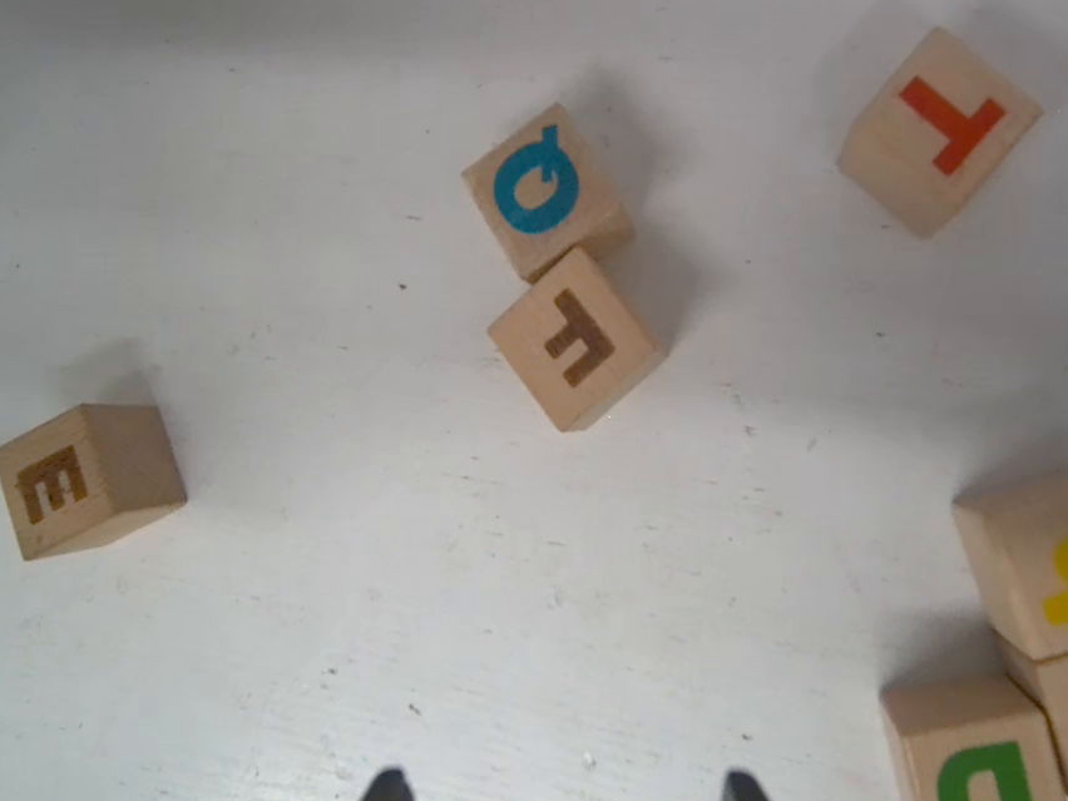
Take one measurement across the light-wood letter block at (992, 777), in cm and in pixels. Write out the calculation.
Real size ~ 3.1 cm
Endpoints: (902, 797), (1057, 764)
Apparent size = sqrt((1057 - 902)**2 + (797 - 764)**2) = 158 px
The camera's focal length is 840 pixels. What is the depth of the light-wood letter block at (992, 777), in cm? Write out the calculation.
Distance = focal length * real size / apparent size = 840 * 3.1 / 158 = 16.5 cm
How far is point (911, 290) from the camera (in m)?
0.212
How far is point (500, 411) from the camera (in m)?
0.230
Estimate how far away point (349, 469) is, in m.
0.236
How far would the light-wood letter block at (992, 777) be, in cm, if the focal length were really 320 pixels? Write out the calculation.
Distance = focal length * real size / apparent size = 320 * 3.1 / 158 = 6.3 cm
